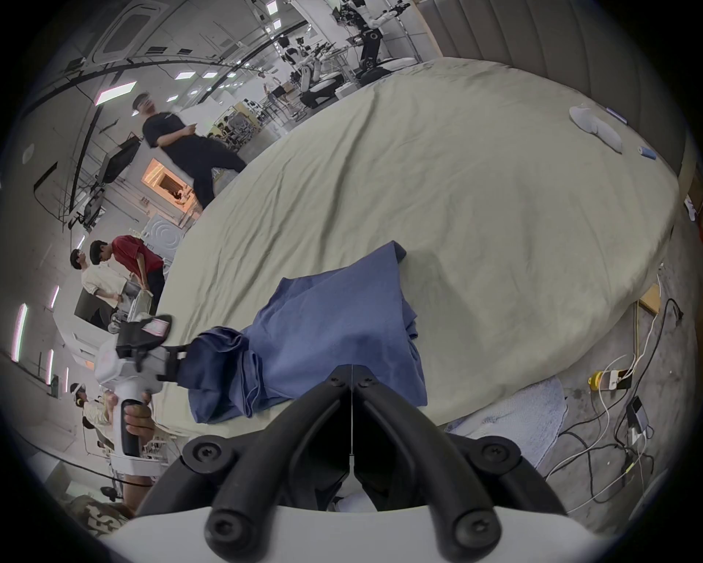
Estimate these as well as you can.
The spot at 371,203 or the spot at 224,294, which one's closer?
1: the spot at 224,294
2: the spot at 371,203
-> 2
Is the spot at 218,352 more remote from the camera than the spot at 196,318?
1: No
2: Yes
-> 1
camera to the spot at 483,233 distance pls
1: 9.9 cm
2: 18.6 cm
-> 2
